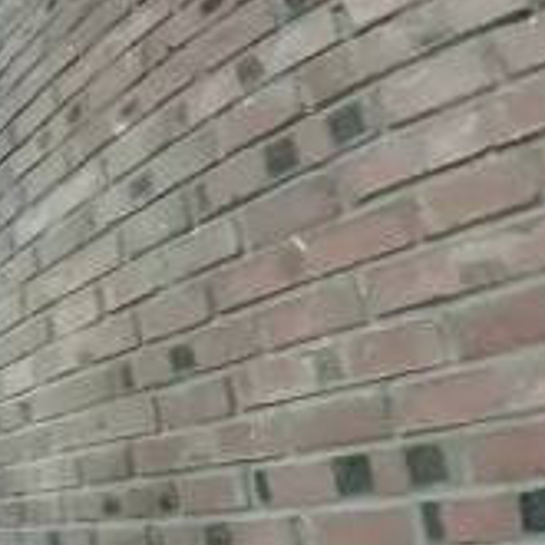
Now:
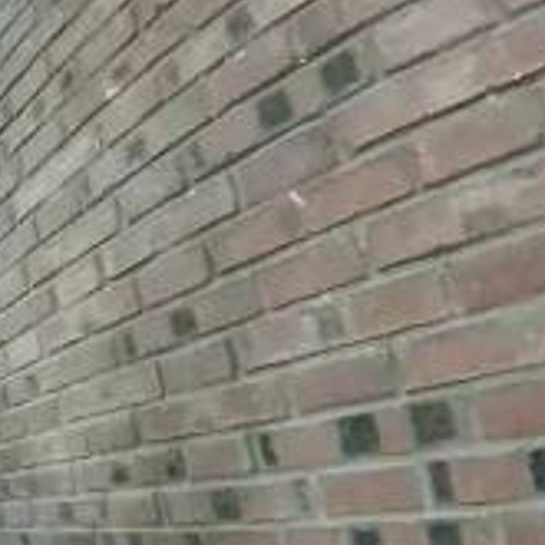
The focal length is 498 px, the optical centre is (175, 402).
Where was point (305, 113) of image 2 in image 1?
[311, 162]
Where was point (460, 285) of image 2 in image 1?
[456, 333]
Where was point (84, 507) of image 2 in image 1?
[73, 536]
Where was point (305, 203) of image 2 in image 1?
[307, 248]
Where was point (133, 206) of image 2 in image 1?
[136, 241]
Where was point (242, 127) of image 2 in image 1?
[248, 171]
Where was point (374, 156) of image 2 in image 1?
[377, 207]
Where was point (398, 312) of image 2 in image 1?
[395, 356]
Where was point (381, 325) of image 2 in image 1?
[378, 368]
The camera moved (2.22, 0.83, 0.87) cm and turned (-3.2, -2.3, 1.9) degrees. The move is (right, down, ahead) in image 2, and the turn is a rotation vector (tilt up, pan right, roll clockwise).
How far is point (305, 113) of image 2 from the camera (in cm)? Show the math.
Match in image 1: (311, 162)
Lens distortion: too large to triangulate
Depth by eye ~ 46.3 cm
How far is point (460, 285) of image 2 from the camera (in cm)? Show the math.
Match in image 1: (456, 333)
Lens distortion: too large to triangulate
Depth by eye ~ 40.5 cm
